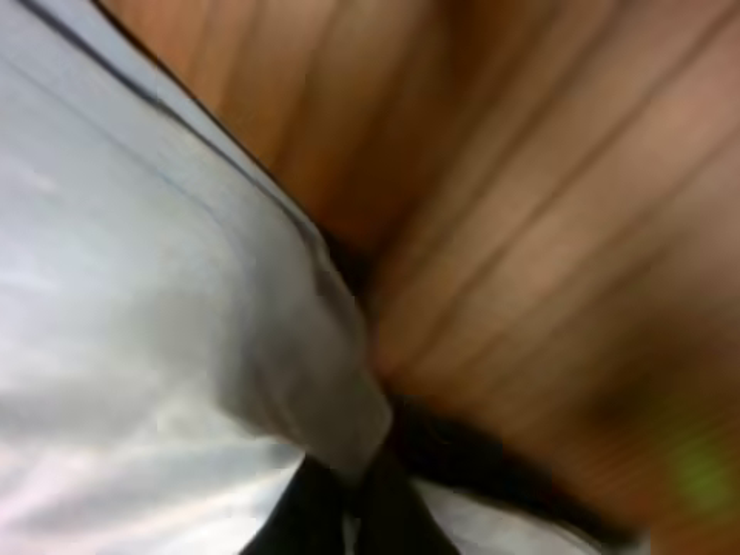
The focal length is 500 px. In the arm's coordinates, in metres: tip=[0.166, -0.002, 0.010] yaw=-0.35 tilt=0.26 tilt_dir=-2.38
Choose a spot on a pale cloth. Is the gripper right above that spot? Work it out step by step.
Pale cloth: at (63, 278)
Going straight down, the gripper lands at: (360, 382)
Offset right in the picture: about -0.067 m
Offset up in the picture: about 0.017 m
Picture right, in the arm's axes = (cos(yaw), sin(yaw)) = (cos(-0.35), sin(-0.35)) = (0.939, -0.343)
Picture up, in the arm's axes = (-sin(yaw), cos(yaw)) = (0.343, 0.939)
Move = offset right * picture right + offset up * picture up = -0.067 * (0.939, -0.343) + 0.017 * (0.343, 0.939) = (-0.057, 0.039) m
New position = tip + move = (0.166, -0.002) + (-0.057, 0.039) = (0.109, 0.037) m
Length of the move = sqrt((-0.057)^2 + 0.039^2) = 0.069 m
Lined up (within 0.02 m)? 0.069 >= 0.02, so no
